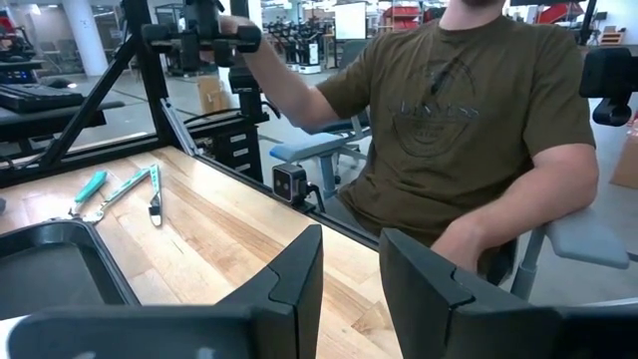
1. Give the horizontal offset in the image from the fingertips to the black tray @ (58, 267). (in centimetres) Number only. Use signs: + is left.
29.8
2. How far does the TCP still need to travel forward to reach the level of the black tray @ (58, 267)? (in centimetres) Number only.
19.7
